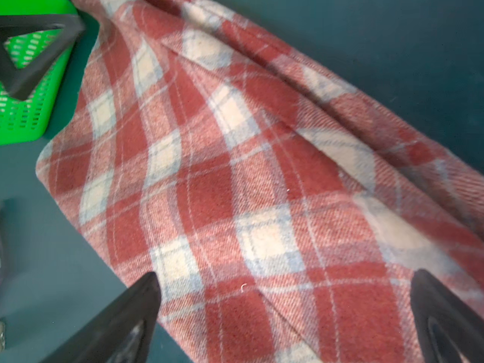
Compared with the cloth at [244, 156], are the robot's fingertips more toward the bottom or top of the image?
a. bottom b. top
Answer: a.
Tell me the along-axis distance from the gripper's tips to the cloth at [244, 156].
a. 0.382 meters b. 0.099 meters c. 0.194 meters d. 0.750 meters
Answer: b.
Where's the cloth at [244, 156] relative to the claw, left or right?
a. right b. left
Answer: b.
